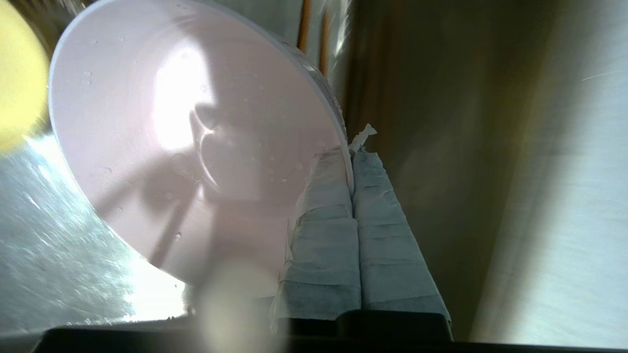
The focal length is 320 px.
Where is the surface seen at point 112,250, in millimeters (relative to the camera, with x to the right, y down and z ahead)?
(-186, 67, 287)

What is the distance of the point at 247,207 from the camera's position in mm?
188

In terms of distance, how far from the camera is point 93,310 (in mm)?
288

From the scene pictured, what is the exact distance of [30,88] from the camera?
221mm

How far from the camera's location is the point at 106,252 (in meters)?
0.28

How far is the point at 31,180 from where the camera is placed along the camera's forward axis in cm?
26.0

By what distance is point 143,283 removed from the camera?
0.30 meters

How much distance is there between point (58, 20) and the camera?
0.742 ft

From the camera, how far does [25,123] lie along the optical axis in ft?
0.72

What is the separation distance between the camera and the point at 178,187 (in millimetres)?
180
